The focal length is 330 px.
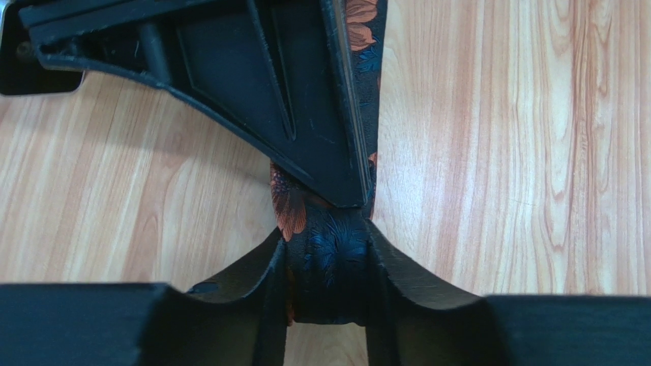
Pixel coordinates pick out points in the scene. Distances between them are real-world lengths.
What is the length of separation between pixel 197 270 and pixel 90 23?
0.341 ft

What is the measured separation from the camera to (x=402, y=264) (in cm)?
9.5

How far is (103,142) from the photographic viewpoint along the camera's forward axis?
16.4cm

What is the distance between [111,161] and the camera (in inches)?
6.36

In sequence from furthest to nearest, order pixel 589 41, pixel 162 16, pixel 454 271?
pixel 589 41, pixel 454 271, pixel 162 16

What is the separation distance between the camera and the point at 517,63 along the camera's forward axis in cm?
17.0

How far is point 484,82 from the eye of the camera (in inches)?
6.63

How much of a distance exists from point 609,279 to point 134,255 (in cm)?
22.1

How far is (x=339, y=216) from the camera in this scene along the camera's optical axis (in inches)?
4.85

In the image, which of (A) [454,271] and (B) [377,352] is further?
(A) [454,271]

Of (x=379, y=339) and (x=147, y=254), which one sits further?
(x=147, y=254)

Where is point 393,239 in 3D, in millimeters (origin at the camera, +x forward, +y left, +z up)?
(154, -30, -25)

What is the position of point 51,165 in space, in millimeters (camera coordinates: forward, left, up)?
(161, 138, 10)

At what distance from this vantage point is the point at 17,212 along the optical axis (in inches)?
6.20

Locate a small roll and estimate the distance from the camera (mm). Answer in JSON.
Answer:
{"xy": [336, 244], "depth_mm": 120}

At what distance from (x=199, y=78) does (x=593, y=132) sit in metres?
0.184

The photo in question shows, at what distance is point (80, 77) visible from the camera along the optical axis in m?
0.169

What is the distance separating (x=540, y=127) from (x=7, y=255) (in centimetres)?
26.4
